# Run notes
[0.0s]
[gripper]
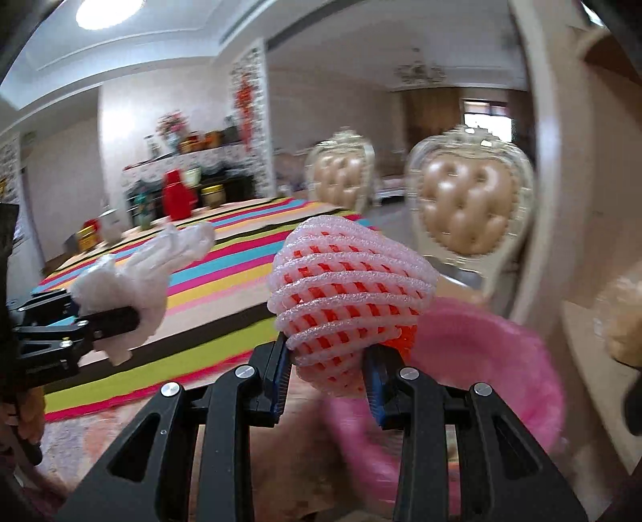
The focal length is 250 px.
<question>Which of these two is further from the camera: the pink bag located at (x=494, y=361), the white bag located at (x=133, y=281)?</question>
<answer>the pink bag</answer>
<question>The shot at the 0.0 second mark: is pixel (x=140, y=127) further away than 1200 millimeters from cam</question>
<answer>yes</answer>
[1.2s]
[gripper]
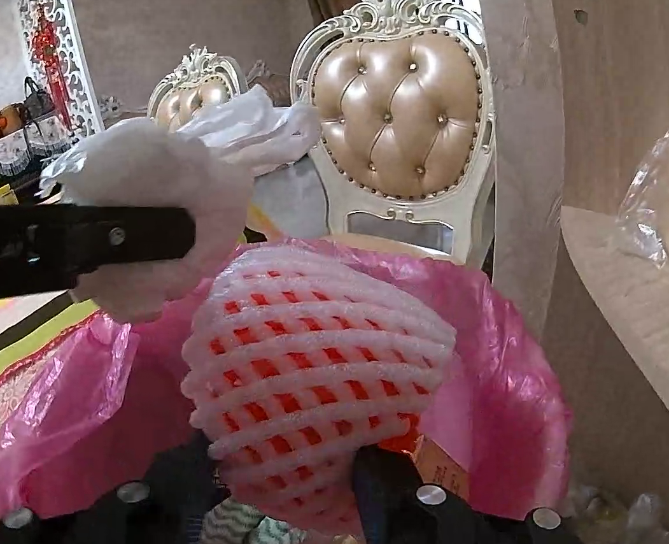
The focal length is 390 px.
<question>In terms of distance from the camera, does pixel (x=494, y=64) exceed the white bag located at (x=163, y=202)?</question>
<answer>yes</answer>
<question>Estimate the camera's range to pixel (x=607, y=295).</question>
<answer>around 159 millimeters</answer>
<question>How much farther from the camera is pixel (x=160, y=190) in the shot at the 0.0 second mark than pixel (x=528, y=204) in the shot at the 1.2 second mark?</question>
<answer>1951 millimeters</answer>
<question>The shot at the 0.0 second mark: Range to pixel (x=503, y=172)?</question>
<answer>around 649 millimeters</answer>
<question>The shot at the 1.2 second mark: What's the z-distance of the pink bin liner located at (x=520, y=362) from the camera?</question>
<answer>around 138 millimeters</answer>
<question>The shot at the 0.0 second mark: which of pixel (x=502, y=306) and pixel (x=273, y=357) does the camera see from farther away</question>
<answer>pixel (x=502, y=306)</answer>
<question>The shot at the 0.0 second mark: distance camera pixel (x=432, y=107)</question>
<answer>around 4168 millimeters</answer>
